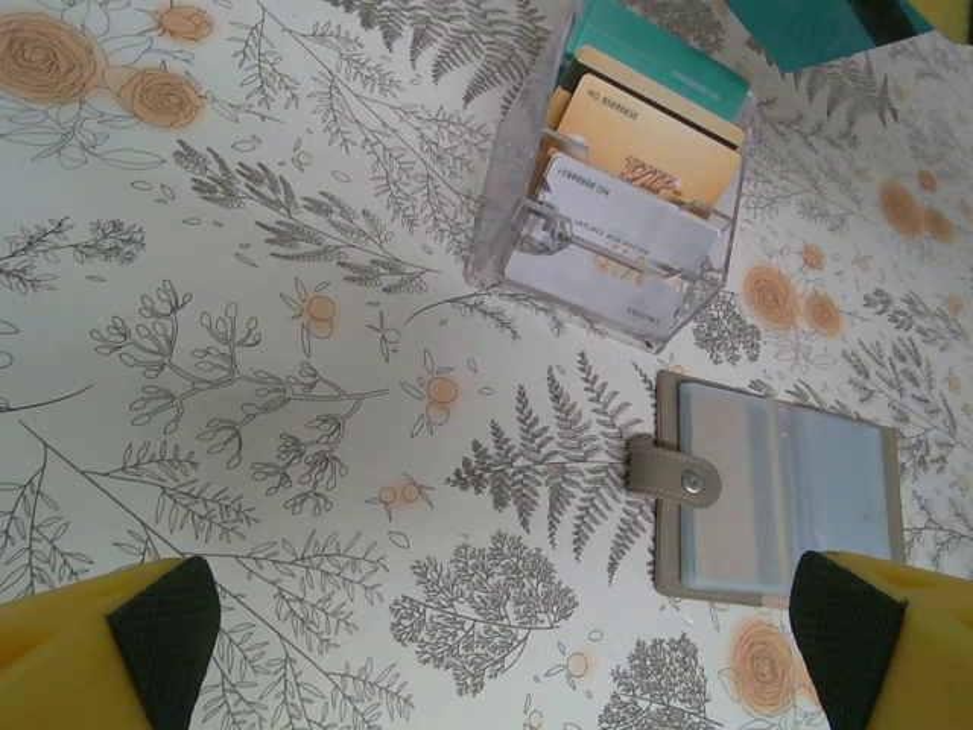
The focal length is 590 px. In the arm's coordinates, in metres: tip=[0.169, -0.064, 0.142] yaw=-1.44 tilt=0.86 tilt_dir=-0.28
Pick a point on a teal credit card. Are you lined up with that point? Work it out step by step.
Teal credit card: pixel (610, 26)
Going straight down, the gripper lands at: (345, 573)
Offset right in the image ~ 0.087 m
Offset up in the image ~ 0.221 m
Image right, in the arm's axes = (cos(yaw), sin(yaw)) = (cos(-1.44), sin(-1.44)) = (0.130, -0.991)
Image up, in the arm's axes = (-sin(yaw), cos(yaw)) = (0.991, 0.130)
Move = offset right * image right + offset up * image up = 0.087 * (0.130, -0.991) + 0.221 * (0.991, 0.130) = (0.230, -0.057) m
Goal = tip + move = (0.169, -0.064) + (0.230, -0.057) = (0.399, -0.121) m
Distance to move = sqrt(0.230**2 + (-0.057)**2) = 0.237 m
Lined up (within 0.02 m)? 0.237 >= 0.02, so no
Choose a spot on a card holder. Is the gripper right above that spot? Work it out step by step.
Card holder: pixel (806, 479)
Going straight down, the gripper lands at: (345, 573)
Offset right in the image ~ 0.225 m
Offset up in the image ~ 0.040 m
Image right, in the arm's axes = (cos(yaw), sin(yaw)) = (cos(-1.44), sin(-1.44)) = (0.130, -0.991)
Image up, in the arm's axes = (-sin(yaw), cos(yaw)) = (0.991, 0.130)
Move = offset right * image right + offset up * image up = 0.225 * (0.130, -0.991) + 0.040 * (0.991, 0.130) = (0.069, -0.218) m
Goal = tip + move = (0.169, -0.064) + (0.069, -0.218) = (0.238, -0.282) m
Distance to move = sqrt(0.069**2 + (-0.218)**2) = 0.229 m
Lined up (within 0.02 m)? 0.229 >= 0.02, so no
